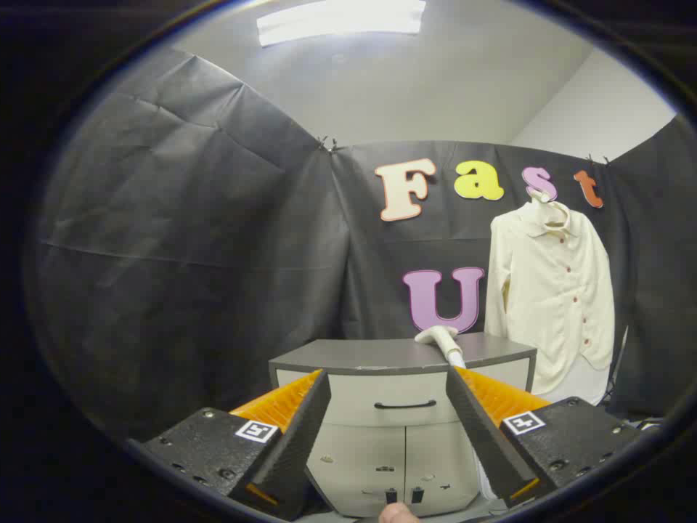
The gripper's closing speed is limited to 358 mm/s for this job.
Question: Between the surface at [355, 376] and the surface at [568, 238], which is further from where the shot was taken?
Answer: the surface at [568, 238]

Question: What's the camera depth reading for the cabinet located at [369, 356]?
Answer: 0.452 m

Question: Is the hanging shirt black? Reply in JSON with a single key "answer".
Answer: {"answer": "no"}

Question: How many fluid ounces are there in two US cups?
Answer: There are 16 US fluid ounces in two US cups.

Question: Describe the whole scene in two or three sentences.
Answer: The camera looks out between two black and orange gripper jaws at a grey-topped cabinet with pale fronts. A cream button-up shirt hangs to the right, and a pale handheld tool with a long head rests near the cabinet top. Black sheeting covers the walls, with coloured letters fixed to it and a bright light on the ceiling.

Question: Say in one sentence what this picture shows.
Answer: A two-jawed gripper faces a low cabinet and a hanging cream shirt, with colourful letters on a black backdrop behind them.

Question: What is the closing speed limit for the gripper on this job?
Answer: The closing speed limit is 358 mm/s.

